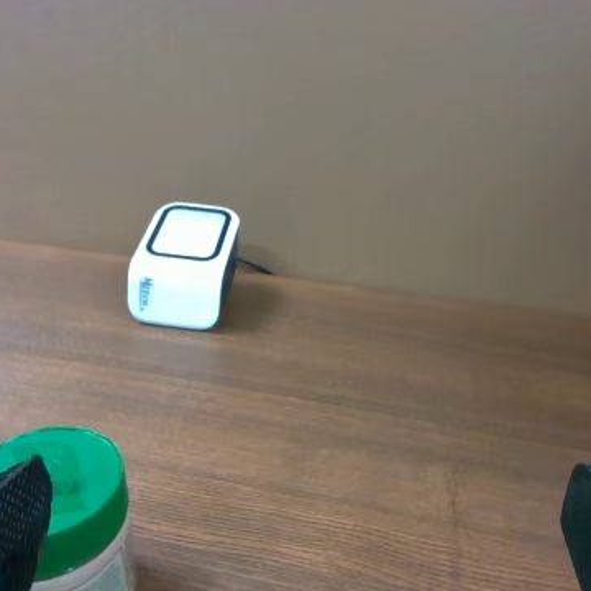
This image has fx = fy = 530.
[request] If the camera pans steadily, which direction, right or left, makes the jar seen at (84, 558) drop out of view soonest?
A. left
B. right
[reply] B
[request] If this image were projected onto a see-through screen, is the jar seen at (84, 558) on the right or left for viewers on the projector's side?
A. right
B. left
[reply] B
